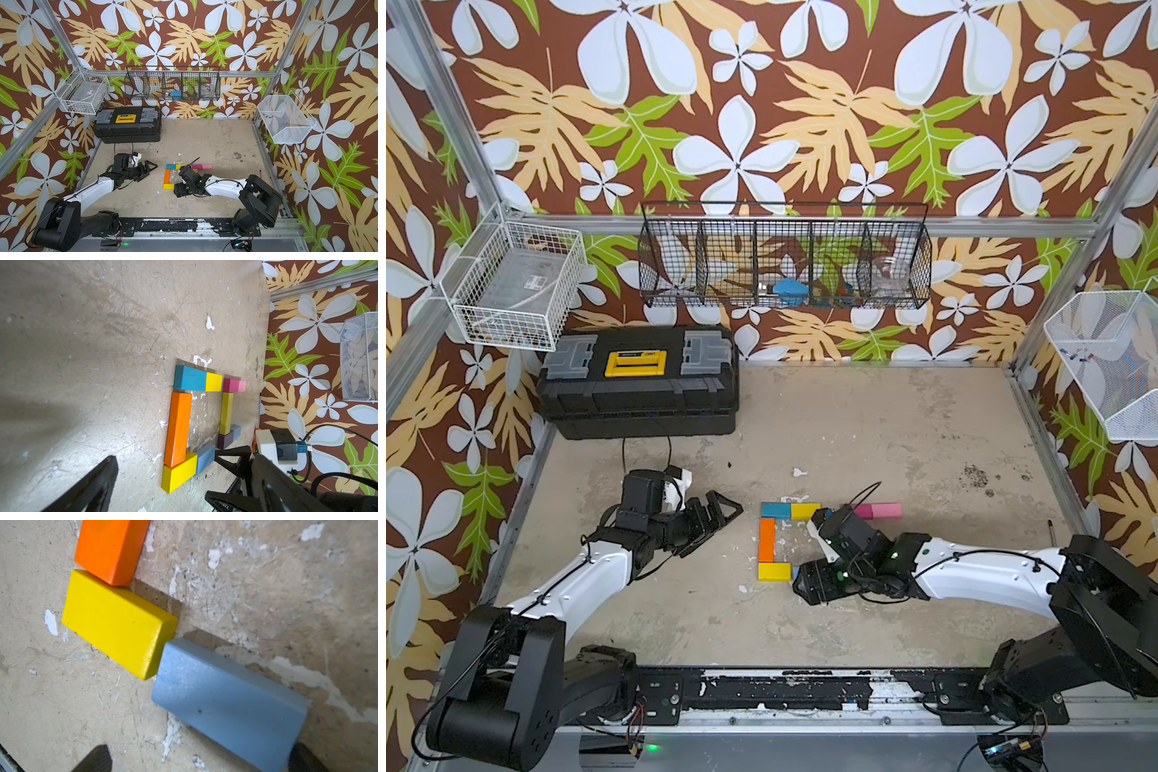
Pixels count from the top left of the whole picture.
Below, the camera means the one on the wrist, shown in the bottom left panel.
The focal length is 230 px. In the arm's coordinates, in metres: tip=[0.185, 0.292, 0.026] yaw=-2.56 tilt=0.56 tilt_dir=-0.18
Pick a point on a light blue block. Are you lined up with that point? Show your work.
Light blue block: pixel (229, 706)
Where the gripper would land: (215, 734)
Offset right in the image ~ 0.012 m
Offset up in the image ~ 0.021 m
Image right, in the arm's axes = (cos(yaw), sin(yaw)) = (cos(-2.56), sin(-2.56)) = (-0.836, -0.549)
Image up, in the arm's axes = (-sin(yaw), cos(yaw)) = (0.549, -0.836)
Move = offset right * image right + offset up * image up = 0.012 * (-0.836, -0.549) + 0.021 * (0.549, -0.836) = (0.001, -0.024) m
Goal = tip + move = (0.185, 0.292) + (0.001, -0.024) = (0.186, 0.268) m
Distance to move = sqrt(0.001**2 + (-0.024)**2) = 0.024 m
Lined up (within 0.02 m)? 0.024 >= 0.02, so no
